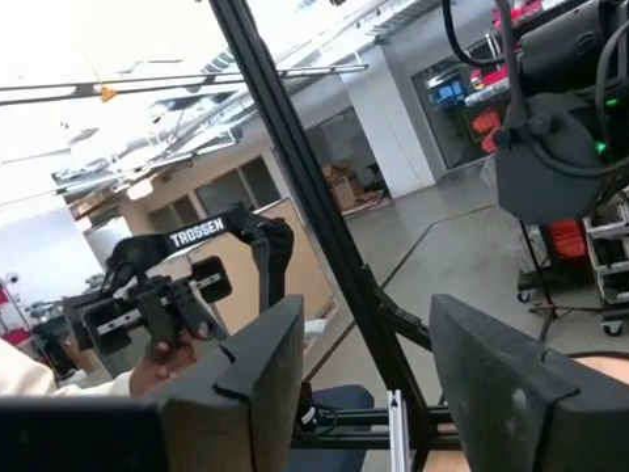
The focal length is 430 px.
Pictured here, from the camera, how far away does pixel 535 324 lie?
2.234 metres

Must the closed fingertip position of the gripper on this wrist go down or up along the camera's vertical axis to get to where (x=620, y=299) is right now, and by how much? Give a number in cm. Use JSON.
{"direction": "down", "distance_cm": 27.4}

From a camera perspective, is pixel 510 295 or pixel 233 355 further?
pixel 510 295

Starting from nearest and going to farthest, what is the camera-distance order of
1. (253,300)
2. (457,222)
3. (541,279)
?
(541,279), (253,300), (457,222)

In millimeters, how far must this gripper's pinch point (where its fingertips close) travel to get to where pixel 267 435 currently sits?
47

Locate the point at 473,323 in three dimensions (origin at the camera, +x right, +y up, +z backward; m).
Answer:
(0.032, -0.017, -0.083)

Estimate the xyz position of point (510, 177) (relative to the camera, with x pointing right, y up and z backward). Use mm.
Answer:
(125, 37, -266)

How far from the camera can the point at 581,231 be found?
227.0 centimetres

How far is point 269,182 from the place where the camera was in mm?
5621

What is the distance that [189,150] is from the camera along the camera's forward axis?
5538 mm

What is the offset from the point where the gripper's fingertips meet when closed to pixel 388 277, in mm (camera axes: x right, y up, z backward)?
(684, -369, -3843)

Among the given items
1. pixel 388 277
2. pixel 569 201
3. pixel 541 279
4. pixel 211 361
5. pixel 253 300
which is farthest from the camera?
pixel 388 277

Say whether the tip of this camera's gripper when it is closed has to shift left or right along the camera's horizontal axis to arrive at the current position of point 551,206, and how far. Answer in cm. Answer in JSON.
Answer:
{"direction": "right", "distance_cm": 13.0}

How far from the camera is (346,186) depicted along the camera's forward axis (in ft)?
19.345

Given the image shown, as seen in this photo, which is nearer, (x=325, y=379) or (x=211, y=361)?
(x=211, y=361)

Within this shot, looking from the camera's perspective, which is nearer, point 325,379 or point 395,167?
point 325,379

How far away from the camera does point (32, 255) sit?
207.73 inches

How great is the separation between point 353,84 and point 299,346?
602.4cm

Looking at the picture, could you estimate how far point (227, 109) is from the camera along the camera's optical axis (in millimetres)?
5545

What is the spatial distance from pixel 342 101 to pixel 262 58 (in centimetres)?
548.1

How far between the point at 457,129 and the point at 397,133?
84.3 cm

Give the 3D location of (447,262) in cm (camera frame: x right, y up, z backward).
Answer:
(116.2, -23.5, -365.4)

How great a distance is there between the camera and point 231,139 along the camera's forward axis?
5.572 metres

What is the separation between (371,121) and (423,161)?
0.917 m

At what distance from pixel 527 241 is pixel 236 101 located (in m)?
4.219

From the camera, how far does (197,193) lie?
5.573 m

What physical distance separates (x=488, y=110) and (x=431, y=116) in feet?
11.864
